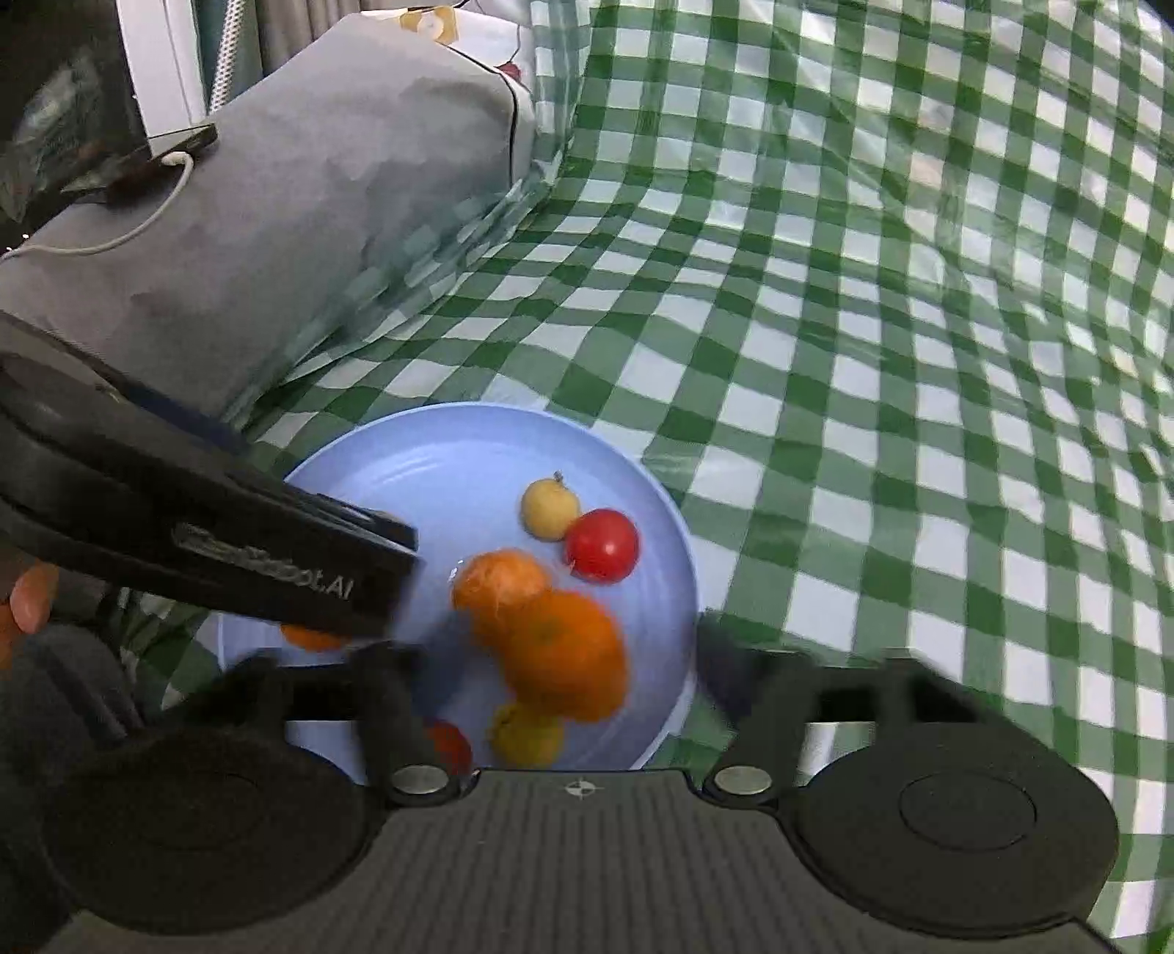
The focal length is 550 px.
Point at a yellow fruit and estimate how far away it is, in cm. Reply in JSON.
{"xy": [549, 507], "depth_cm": 23.3}
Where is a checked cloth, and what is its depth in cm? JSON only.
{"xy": [918, 368], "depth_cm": 32.1}
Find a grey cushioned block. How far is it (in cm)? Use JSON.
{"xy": [294, 184], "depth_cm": 25.7}
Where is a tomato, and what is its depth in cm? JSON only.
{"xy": [602, 545], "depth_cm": 21.8}
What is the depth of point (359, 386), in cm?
29.7
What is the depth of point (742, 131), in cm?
41.3
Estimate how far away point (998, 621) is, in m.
0.21
